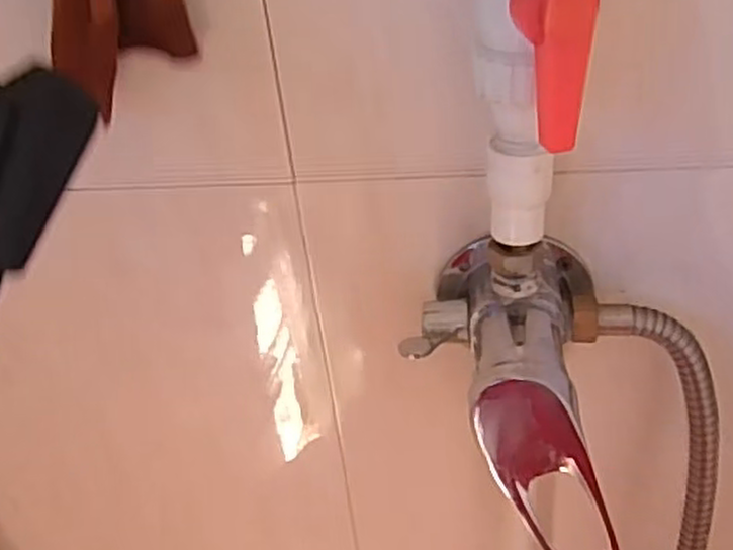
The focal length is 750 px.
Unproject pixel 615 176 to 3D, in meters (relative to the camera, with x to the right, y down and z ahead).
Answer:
(0.120, -0.047, 0.363)

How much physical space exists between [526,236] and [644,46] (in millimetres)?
96

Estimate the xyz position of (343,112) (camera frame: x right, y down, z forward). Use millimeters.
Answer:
(-11, -77, 357)

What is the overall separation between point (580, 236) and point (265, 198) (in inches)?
6.36

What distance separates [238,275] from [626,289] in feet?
0.687

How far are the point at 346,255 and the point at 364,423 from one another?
12.9 centimetres

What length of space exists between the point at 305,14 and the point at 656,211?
194mm

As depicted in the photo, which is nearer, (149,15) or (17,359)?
(149,15)

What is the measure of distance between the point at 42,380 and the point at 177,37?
25.6 cm

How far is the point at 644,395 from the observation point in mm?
432

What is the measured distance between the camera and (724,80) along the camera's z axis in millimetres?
331

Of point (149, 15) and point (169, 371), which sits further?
point (169, 371)

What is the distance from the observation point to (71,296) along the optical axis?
1.410 feet

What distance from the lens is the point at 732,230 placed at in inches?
14.70

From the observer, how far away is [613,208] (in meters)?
0.373

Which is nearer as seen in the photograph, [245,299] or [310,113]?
[310,113]

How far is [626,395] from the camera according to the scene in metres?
0.435

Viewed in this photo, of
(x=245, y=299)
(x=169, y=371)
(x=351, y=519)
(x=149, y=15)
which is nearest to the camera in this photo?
(x=149, y=15)

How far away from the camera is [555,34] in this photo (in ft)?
0.854

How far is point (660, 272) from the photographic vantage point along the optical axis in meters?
0.391

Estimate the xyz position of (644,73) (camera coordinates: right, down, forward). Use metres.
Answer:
(0.123, -0.089, 0.333)

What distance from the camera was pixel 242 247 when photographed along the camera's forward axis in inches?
15.99

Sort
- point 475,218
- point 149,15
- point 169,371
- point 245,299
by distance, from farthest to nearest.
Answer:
point 169,371
point 245,299
point 475,218
point 149,15
